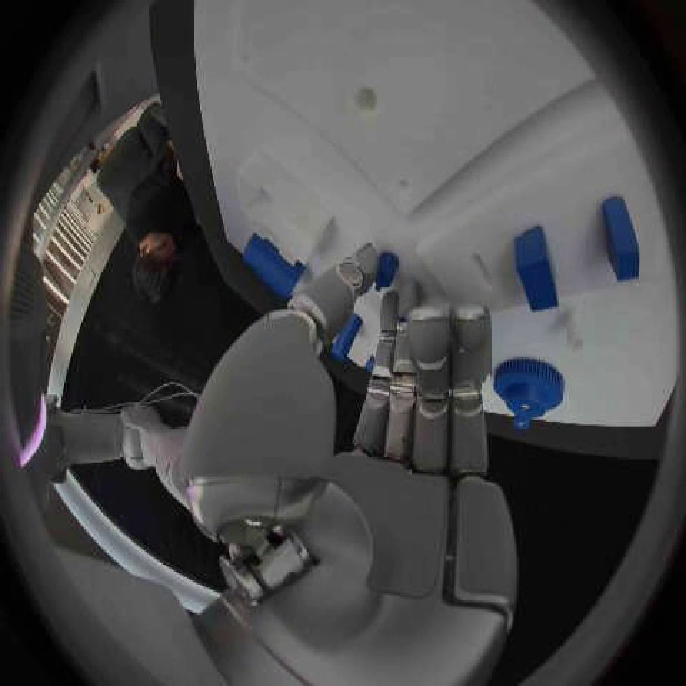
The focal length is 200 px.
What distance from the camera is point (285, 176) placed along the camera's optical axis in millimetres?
105

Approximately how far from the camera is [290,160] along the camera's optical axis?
98 millimetres

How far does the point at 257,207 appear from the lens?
0.426ft

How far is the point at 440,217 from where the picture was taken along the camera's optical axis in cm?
8.1

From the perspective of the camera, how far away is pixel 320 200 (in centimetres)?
11.4

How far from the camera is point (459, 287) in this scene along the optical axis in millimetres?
98

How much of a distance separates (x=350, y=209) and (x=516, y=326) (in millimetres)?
121

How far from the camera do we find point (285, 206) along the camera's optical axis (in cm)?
10.7

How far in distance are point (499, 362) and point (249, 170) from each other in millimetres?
216

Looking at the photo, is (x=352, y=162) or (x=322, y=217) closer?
(x=352, y=162)

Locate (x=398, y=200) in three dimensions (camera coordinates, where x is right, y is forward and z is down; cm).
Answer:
(2.5, 8.0, -5.3)

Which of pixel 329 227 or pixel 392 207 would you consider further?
pixel 329 227

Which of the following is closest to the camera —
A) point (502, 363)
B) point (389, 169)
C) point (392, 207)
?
point (389, 169)

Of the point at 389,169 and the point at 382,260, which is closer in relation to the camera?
the point at 389,169

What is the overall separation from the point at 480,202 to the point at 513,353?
4.07 inches

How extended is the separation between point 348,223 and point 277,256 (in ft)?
0.281

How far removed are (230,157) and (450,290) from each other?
180 millimetres

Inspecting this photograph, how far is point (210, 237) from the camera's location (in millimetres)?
309

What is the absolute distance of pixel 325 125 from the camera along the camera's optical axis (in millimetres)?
66

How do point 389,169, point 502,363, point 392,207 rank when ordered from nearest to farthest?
point 389,169, point 392,207, point 502,363

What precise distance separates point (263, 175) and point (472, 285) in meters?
0.135

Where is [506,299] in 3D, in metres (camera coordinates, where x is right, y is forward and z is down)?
(0.087, 0.082, -0.019)

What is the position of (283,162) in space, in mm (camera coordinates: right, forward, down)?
(-39, 100, -92)
